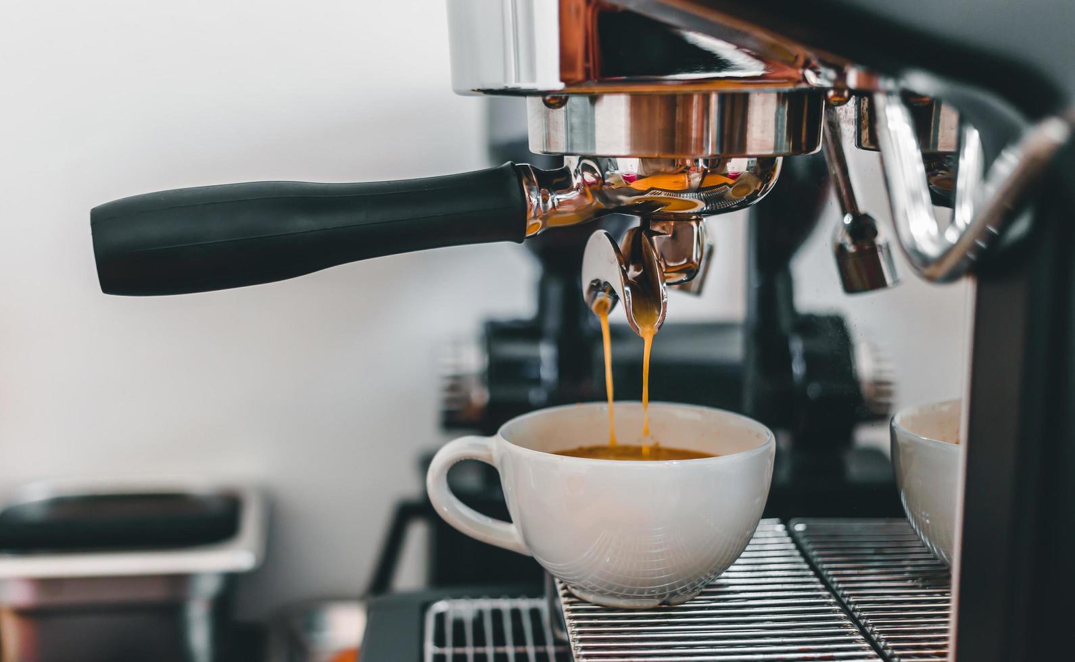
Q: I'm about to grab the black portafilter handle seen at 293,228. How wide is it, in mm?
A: 28 mm
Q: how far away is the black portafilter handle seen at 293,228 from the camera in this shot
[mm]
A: 466 mm
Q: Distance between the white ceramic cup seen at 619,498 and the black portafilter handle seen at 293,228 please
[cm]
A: 14.1 cm
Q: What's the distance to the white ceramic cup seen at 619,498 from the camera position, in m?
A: 0.505 m
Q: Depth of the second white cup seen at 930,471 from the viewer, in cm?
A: 47.0 cm
